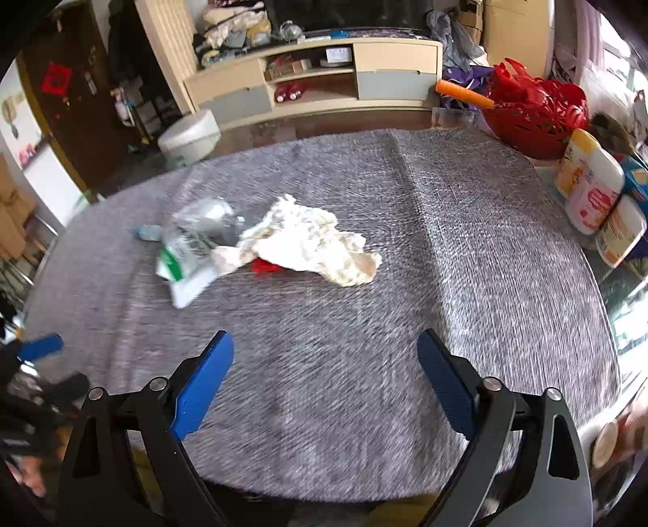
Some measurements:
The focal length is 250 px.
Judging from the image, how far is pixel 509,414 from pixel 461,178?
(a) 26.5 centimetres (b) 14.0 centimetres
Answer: a
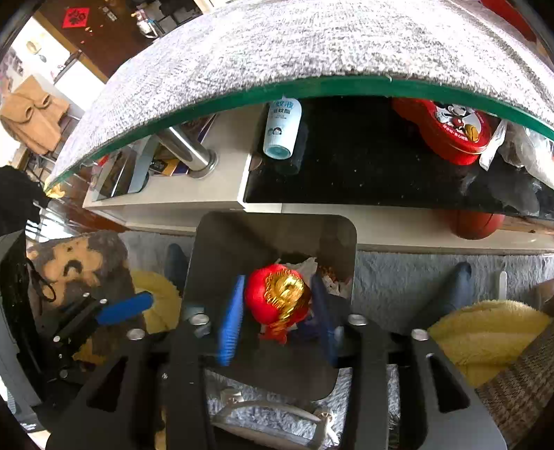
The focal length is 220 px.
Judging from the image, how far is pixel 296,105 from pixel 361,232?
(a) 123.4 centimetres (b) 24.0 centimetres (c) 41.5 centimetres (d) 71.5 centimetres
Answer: b
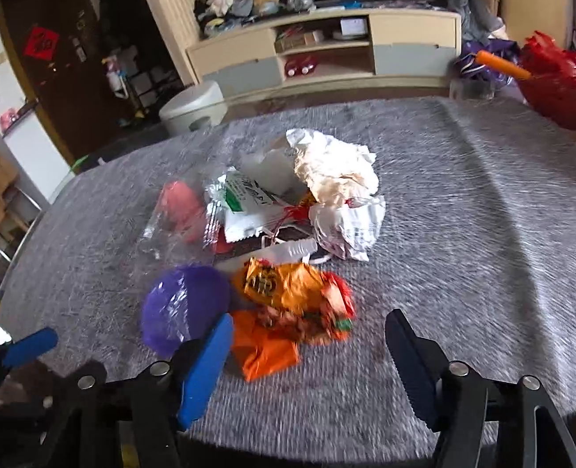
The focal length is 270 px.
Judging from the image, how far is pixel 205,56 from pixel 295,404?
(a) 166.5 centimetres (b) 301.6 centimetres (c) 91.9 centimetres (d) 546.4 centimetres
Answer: a
